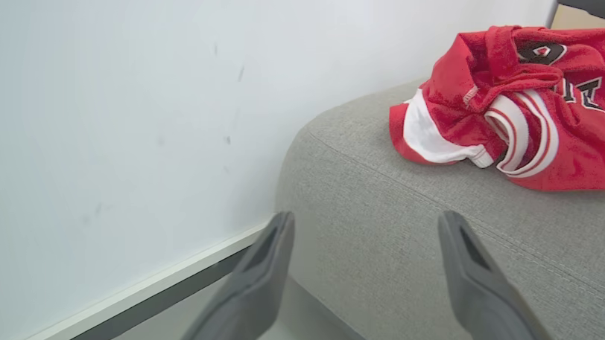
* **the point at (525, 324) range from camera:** 6 cm
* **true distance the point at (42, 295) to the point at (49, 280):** 2 cm
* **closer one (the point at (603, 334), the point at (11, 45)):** the point at (603, 334)
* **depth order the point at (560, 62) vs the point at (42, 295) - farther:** the point at (42, 295)
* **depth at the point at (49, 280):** 46 cm
